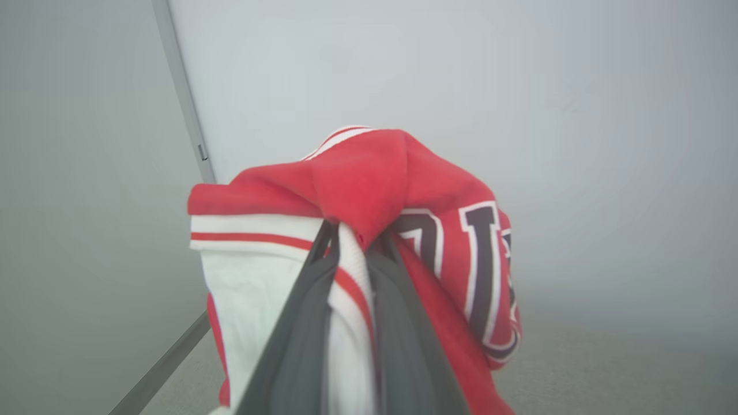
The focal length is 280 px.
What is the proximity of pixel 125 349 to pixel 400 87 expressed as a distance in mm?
687

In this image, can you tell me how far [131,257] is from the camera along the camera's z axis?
19.31 inches

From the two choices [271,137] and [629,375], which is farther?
[271,137]

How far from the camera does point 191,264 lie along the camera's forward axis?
0.624 metres

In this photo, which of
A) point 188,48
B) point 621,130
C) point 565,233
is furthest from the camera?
point 188,48

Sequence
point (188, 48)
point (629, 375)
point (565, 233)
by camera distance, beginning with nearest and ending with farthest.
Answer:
point (629, 375) < point (565, 233) < point (188, 48)

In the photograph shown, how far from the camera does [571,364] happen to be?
1.070 ft

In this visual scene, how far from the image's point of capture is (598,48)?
0.352m

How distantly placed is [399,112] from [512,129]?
17.8cm

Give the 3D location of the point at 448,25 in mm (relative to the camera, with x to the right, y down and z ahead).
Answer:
(116, -246, 395)

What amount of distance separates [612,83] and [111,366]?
924 mm

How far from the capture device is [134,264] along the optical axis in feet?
1.628

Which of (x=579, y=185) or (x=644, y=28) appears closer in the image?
(x=644, y=28)

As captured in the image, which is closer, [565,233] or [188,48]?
[565,233]

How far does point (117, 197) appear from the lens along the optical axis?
0.453 metres

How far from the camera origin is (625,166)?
1.310 feet

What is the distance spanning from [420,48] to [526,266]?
42.5 centimetres

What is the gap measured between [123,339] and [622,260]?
0.897 meters

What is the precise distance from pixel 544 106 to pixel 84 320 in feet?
2.585

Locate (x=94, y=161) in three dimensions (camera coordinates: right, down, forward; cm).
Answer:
(-41.7, -5.7, 41.2)

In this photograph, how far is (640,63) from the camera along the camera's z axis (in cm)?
34.4

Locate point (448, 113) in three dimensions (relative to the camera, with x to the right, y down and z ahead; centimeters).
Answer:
(12.8, -13.5, 44.6)

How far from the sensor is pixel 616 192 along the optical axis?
41.8cm
